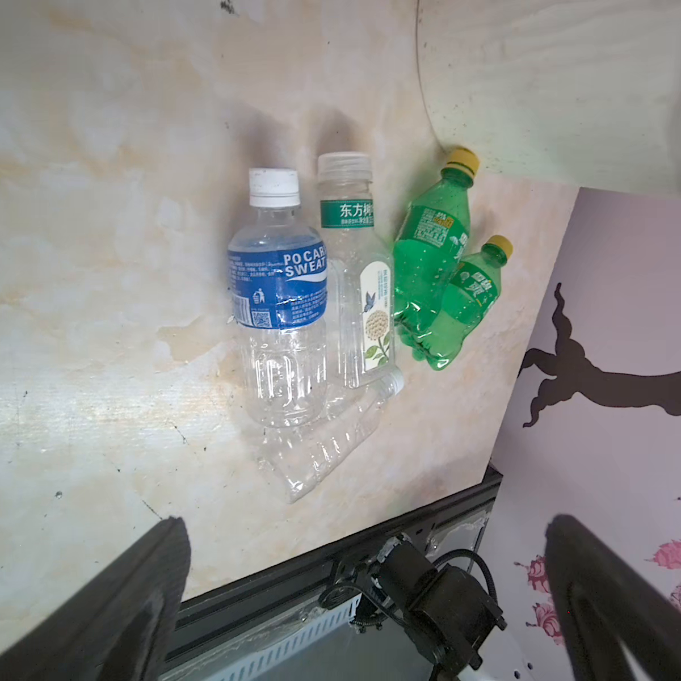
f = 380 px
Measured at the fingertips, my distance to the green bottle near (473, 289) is 32.4 cm.
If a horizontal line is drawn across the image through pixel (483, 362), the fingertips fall below it.
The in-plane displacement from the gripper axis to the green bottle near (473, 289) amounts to 11.5 cm to the right and 5.6 cm down.
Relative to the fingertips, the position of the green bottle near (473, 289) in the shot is higher.
